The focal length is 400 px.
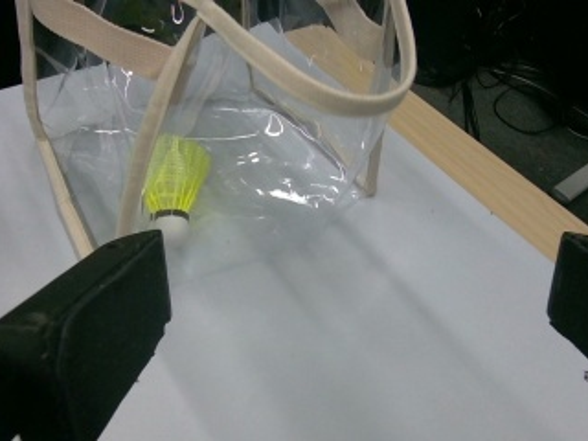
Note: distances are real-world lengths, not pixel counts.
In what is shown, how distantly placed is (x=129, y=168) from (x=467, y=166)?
35.4cm

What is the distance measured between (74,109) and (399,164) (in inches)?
12.64

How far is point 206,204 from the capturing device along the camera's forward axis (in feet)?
1.184

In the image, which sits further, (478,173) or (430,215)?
(478,173)

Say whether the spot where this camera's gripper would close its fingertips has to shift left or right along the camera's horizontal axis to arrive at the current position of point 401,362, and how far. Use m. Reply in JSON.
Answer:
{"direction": "right", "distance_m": 0.060}

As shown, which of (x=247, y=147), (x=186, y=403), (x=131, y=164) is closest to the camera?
(x=131, y=164)

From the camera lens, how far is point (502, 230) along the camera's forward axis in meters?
0.359

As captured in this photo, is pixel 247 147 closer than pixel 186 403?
No

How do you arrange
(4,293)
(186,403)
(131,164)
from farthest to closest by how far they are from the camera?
(4,293) → (186,403) → (131,164)

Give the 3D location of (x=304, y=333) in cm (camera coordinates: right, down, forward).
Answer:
(0.8, 8.3, 29.4)

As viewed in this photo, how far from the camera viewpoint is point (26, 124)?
0.412 metres

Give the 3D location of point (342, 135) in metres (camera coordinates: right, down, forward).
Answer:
(0.052, -0.090, 0.420)

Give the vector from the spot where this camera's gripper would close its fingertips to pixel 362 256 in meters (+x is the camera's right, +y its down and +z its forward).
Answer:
(0.042, 0.024, 0.226)

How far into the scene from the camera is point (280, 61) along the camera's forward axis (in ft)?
0.511

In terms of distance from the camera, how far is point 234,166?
0.391 metres

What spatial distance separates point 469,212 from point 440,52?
1.396m

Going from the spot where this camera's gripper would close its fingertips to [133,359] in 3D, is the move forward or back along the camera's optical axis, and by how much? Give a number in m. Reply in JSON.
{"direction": "back", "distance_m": 0.034}

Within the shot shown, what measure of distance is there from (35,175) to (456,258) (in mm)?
381

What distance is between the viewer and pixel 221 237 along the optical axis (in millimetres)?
342

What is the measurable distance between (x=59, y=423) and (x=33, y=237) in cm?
32.7

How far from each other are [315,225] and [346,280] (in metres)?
0.060

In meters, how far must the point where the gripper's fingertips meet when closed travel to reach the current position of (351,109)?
0.063

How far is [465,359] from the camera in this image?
0.937ft

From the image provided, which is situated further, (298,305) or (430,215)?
(430,215)

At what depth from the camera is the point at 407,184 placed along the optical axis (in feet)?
1.278

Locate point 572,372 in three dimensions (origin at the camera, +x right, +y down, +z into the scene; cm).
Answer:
(20.8, 11.4, 28.1)

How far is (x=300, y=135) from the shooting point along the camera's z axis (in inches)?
16.45
